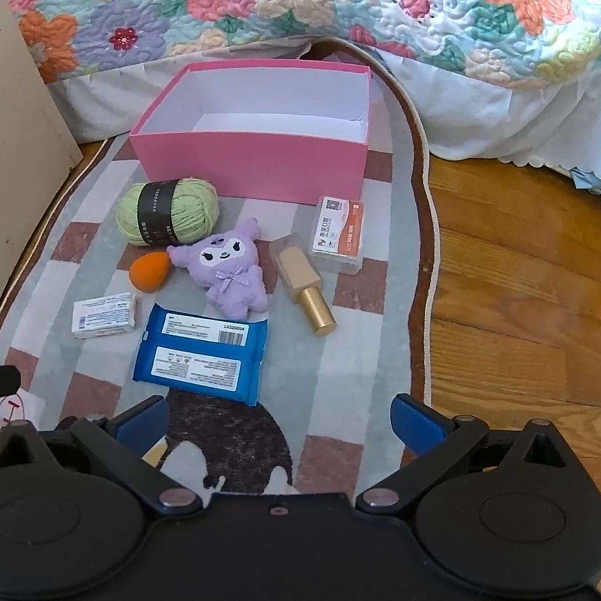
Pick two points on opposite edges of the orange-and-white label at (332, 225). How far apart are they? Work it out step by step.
Actual span ≈ 4.7 cm
Edges: (317, 223), (360, 229)
Span in the image = sqrt((360 - 317)^2 + (229 - 223)^2) = 43 px
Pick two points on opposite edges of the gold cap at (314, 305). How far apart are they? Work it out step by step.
Actual span ≈ 4.9 cm
Edges: (306, 288), (327, 333)
Span in the image = sqrt((327 - 306)^2 + (333 - 288)^2) = 50 px
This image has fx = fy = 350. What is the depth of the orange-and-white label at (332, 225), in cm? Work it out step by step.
Depth = focal length * actual span / span in the image = 350 * 4.7 / 43 = 38.3 cm
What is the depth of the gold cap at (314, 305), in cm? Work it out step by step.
Depth = focal length * actual span / span in the image = 350 * 4.9 / 50 = 34.3 cm
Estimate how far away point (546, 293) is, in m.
0.357
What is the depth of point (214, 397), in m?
0.315
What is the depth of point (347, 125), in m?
0.454
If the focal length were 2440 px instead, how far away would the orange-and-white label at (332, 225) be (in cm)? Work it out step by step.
Depth = focal length * actual span / span in the image = 2440 * 4.7 / 43 = 266.7 cm
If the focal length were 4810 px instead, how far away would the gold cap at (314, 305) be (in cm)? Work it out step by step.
Depth = focal length * actual span / span in the image = 4810 * 4.9 / 50 = 471.4 cm
